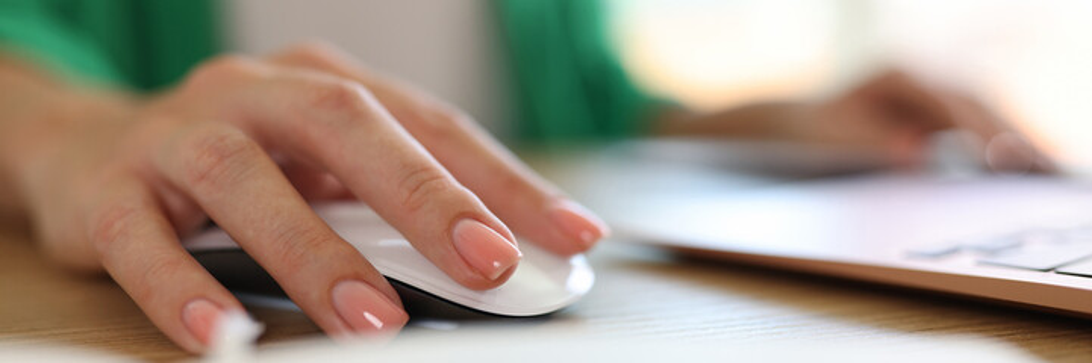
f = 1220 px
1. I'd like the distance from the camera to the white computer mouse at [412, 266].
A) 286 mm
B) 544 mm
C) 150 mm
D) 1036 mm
A
